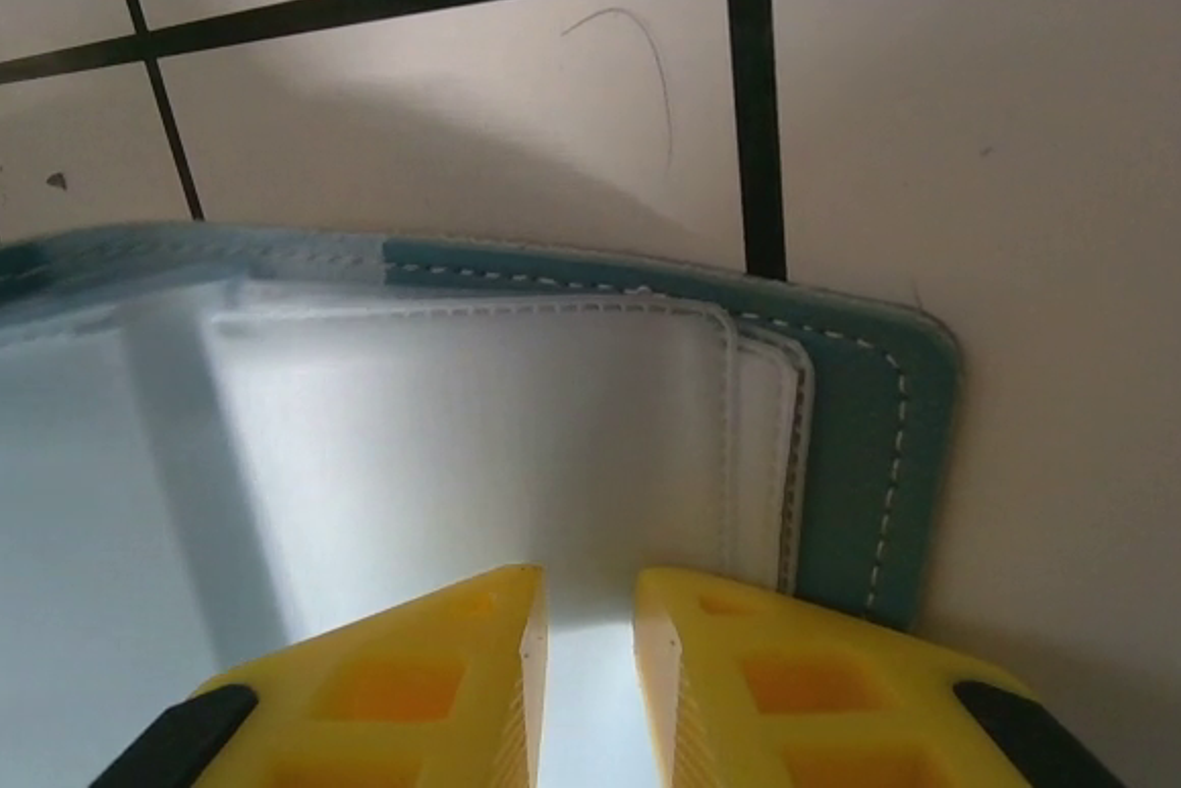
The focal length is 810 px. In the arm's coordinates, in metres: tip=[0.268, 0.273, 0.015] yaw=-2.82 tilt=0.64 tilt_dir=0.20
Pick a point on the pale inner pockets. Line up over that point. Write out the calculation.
Pale inner pockets: pixel (508, 444)
Going straight down, the gripper lands at: (603, 604)
Gap right in the picture ≈ -0.012 m
Gap up in the picture ≈ 0.019 m
Picture right, in the arm's axes = (cos(yaw), sin(yaw)) = (cos(-2.82), sin(-2.82)) = (-0.949, -0.316)
Picture up, in the arm's axes = (-sin(yaw), cos(yaw)) = (0.316, -0.949)
Move = gap right * picture right + gap up * picture up = -0.012 * (-0.949, -0.316) + 0.019 * (0.316, -0.949) = (0.017, -0.014) m
Goal = tip + move = (0.268, 0.273) + (0.017, -0.014) = (0.285, 0.259) m
Distance to move = sqrt(0.017^2 + (-0.014)^2) = 0.022 m
Lined up to begin with (within 0.02 m)? 0.022 >= 0.02, so no
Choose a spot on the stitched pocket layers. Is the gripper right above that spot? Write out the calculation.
Stitched pocket layers: pixel (768, 444)
Going straight down, the gripper lands at: (603, 604)
Gap right in the picture ≈ 0.017 m
Gap up in the picture ≈ 0.026 m
Picture right, in the arm's axes = (cos(yaw), sin(yaw)) = (cos(-2.82), sin(-2.82)) = (-0.949, -0.316)
Picture up, in the arm's axes = (-sin(yaw), cos(yaw)) = (0.316, -0.949)
Move = gap right * picture right + gap up * picture up = 0.017 * (-0.949, -0.316) + 0.026 * (0.316, -0.949) = (-0.008, -0.030) m
Goal = tip + move = (0.268, 0.273) + (-0.008, -0.030) = (0.260, 0.243) m
Distance to move = sqrt((-0.008)^2 + (-0.030)^2) = 0.031 m
Lined up (within 0.02 m)? 0.031 >= 0.02, so no
